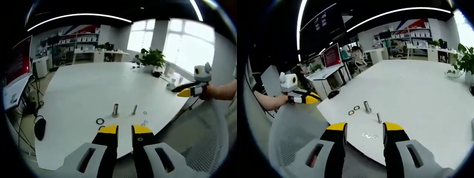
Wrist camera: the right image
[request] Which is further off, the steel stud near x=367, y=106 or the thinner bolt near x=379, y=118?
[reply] The more distant is the steel stud.
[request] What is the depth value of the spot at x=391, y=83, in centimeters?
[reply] Somewhere near 56 centimeters.
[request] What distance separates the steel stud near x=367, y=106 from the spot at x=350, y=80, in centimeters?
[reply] About 52 centimeters.
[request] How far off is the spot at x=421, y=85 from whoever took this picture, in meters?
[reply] The spot at x=421, y=85 sits about 0.42 meters away.
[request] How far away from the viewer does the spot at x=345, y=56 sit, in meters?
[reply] It's about 2.05 meters away.
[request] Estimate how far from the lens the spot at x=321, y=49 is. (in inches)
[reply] About 172 inches from the camera.
